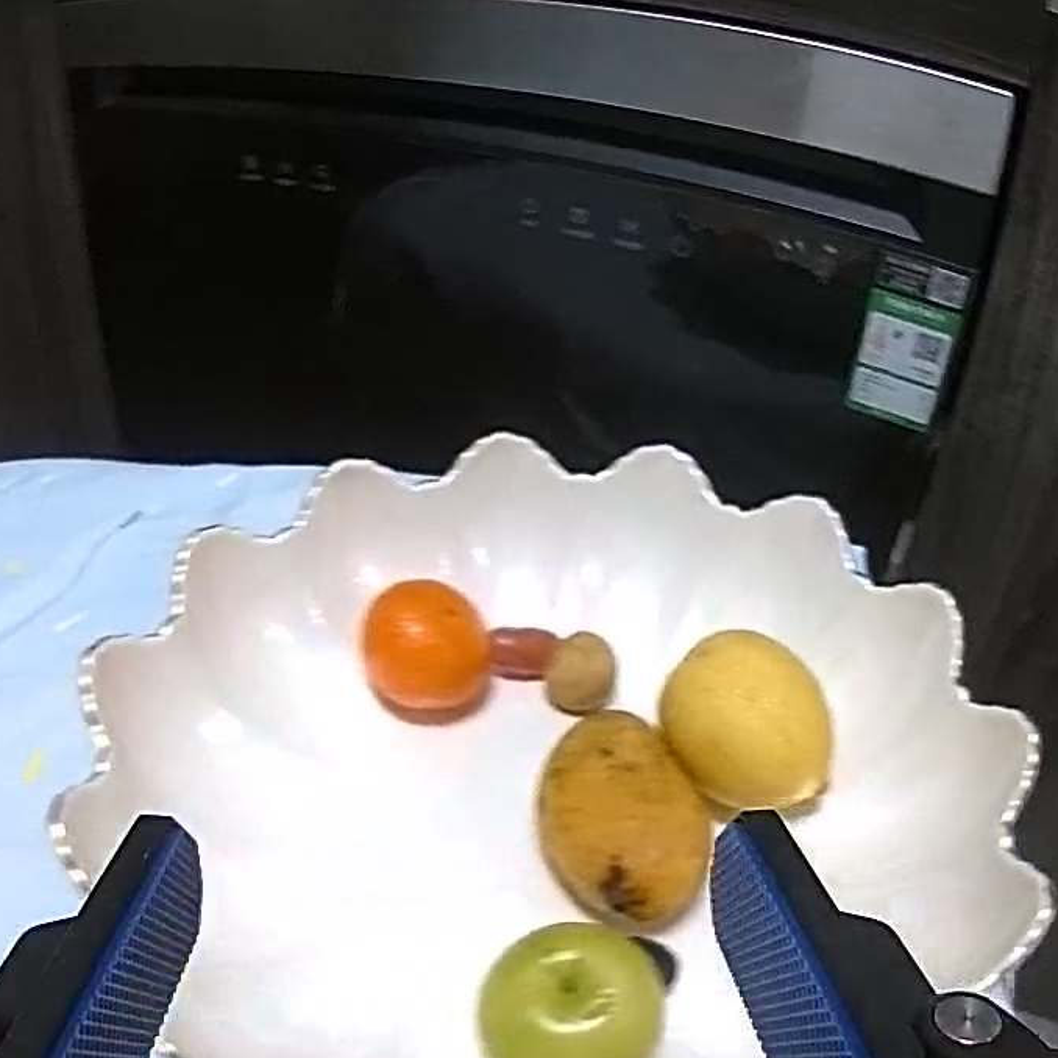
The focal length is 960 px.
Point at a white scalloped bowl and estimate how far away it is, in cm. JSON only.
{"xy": [283, 748], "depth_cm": 31.9}
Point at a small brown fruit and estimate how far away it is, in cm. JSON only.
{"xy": [579, 671], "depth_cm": 33.2}
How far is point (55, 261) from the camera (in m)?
0.666
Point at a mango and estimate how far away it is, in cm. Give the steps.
Position in the image: (621, 820)
Opposite edges: (551, 871), (691, 781)
Apparent span = sqrt((691 - 551)**2 + (871 - 781)**2) = 166 px
Physical span ~ 4.9 cm
Distance from the camera = focal length * physical span / apparent span = 960 * 4.9 / 166 = 28.3 cm
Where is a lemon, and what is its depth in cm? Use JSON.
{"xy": [748, 718], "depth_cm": 27.8}
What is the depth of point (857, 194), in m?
0.386
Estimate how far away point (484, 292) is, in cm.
51.8
